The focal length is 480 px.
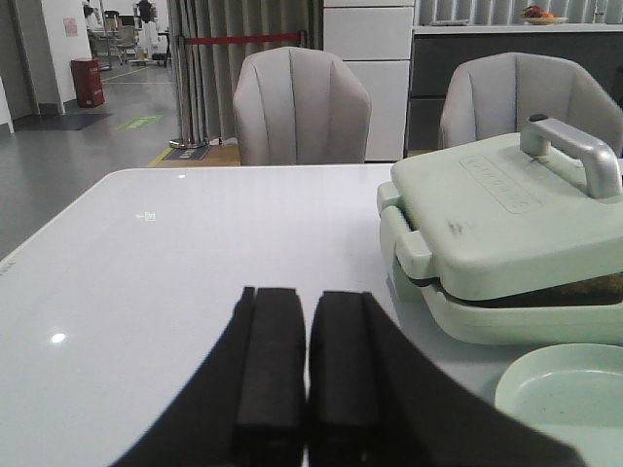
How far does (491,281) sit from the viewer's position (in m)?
0.35

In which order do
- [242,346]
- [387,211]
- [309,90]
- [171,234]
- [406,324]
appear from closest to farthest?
1. [242,346]
2. [406,324]
3. [387,211]
4. [171,234]
5. [309,90]

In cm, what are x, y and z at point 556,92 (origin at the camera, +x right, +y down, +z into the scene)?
(66.9, -32.6, 132.0)

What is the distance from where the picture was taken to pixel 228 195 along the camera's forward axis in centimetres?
75.9

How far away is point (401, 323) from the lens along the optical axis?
1.417 feet

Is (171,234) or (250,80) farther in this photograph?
(250,80)

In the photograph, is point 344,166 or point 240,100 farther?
point 240,100

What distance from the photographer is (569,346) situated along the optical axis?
1.206ft

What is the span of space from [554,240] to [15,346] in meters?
0.44

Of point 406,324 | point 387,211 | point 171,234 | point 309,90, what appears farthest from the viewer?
point 309,90

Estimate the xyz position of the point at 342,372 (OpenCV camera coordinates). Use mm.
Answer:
(5, 29, 87)

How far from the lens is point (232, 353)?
0.282 ft

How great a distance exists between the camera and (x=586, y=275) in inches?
13.64

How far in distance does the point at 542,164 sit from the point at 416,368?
0.43 meters

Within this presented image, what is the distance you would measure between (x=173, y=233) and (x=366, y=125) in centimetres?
116.7

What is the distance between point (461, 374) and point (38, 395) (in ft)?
1.05

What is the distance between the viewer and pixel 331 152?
175.3cm

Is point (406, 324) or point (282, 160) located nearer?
point (406, 324)

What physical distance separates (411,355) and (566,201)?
0.35m

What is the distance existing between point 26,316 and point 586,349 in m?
0.49

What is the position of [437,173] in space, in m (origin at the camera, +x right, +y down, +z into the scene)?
(0.130, -0.040, 0.498)

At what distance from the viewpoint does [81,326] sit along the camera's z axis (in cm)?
43.9

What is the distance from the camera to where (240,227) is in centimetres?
64.3
